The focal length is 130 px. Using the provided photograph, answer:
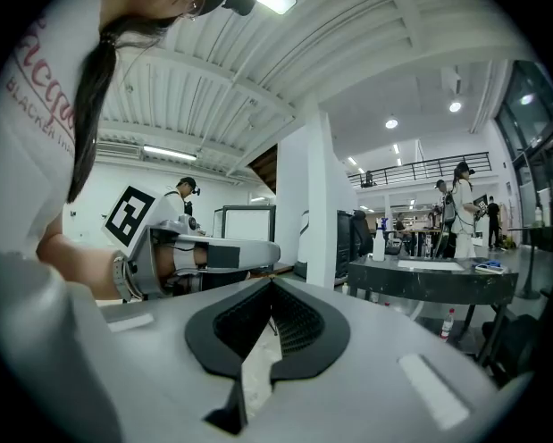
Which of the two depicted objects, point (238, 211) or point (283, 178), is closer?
point (238, 211)

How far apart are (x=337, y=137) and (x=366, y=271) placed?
23.141ft

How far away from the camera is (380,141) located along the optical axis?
4.987 metres

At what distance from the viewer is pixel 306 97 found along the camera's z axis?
1400 millimetres

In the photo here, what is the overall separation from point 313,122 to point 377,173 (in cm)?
621.2

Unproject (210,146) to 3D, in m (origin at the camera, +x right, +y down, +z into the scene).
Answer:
(-1.402, -1.597, 2.452)

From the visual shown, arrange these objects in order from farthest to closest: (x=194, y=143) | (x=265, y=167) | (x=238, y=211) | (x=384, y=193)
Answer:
(x=384, y=193) > (x=265, y=167) > (x=194, y=143) > (x=238, y=211)

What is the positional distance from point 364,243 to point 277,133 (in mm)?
2190

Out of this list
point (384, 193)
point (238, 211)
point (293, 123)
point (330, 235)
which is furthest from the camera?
point (384, 193)

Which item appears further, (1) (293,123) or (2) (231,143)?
(2) (231,143)

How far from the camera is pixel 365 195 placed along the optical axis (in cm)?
558.3

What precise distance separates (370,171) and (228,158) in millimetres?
6421

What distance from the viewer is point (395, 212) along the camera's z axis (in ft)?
16.559

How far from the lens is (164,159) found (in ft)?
9.817

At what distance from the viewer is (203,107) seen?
1.535 meters

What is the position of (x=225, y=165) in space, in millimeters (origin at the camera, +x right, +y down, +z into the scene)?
(-1484, -1625, 3605)

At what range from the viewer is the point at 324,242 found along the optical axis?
47.22 inches

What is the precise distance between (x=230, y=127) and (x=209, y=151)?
3.665 ft

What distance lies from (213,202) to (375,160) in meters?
8.245

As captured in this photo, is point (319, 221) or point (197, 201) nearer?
point (319, 221)

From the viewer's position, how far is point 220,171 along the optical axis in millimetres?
4000

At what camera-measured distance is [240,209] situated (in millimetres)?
913

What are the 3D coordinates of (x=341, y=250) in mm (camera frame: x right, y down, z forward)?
(857, 385, 1663)
